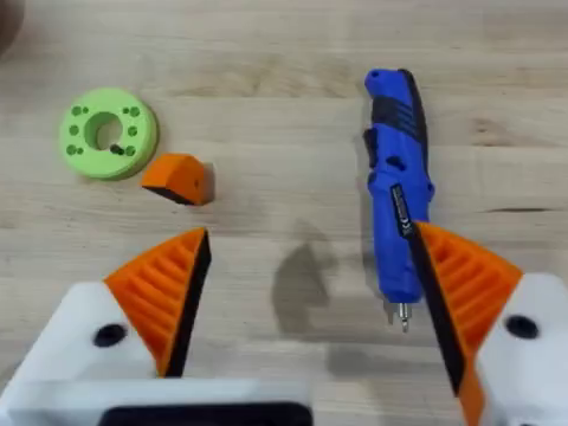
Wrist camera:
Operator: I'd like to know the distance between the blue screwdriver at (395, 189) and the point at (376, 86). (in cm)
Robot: Approximately 9.6 cm
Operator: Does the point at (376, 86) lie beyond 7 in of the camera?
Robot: Yes
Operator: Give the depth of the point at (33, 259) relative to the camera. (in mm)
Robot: Approximately 425 mm
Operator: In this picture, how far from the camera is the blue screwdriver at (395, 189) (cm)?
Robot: Approximately 35.0 cm
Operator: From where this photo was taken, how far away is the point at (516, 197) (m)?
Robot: Approximately 0.380 m
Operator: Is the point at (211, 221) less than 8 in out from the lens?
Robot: No
